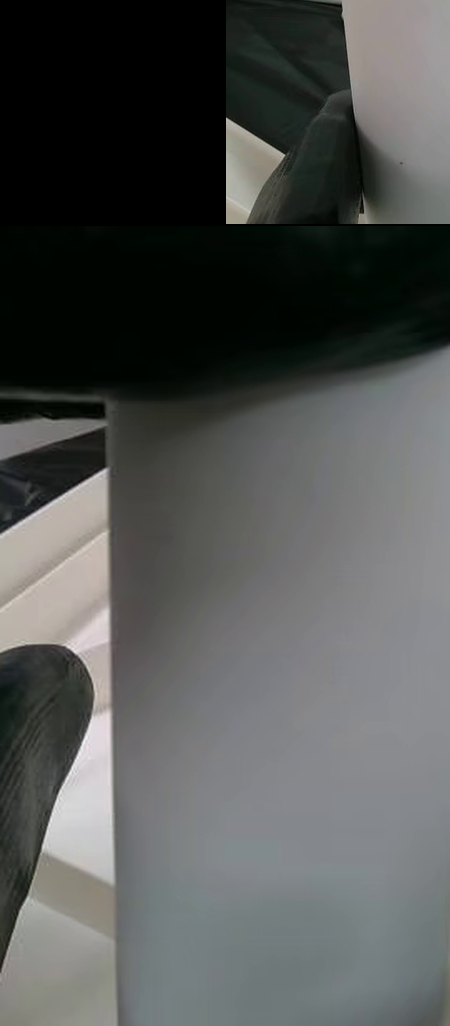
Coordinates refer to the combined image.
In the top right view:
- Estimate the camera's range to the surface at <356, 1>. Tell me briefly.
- The surface at <356, 1> appears at a camera distance of 0.064 m.
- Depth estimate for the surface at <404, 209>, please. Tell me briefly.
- From where the picture was taken, the surface at <404, 209> is about 0.077 m away.
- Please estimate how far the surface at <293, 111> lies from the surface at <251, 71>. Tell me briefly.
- The Euclidean distance from the surface at <293, 111> to the surface at <251, 71> measures 0.082 m.
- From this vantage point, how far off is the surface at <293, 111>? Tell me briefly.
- The camera is separated from the surface at <293, 111> by 0.409 m.
